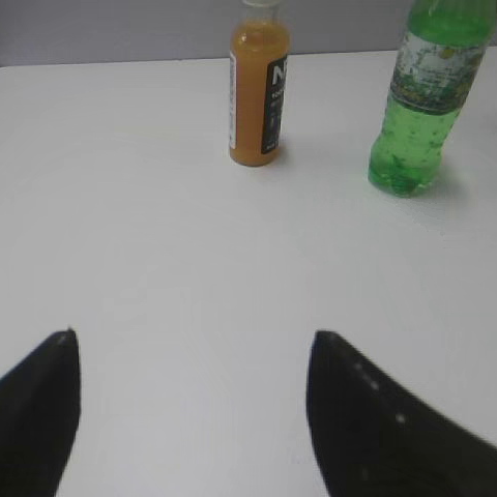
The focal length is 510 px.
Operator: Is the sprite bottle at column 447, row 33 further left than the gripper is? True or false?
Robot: False.
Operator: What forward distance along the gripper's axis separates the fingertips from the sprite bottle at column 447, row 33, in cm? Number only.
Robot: 27.0
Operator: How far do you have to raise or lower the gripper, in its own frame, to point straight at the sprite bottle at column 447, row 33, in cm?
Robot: 7.8 up
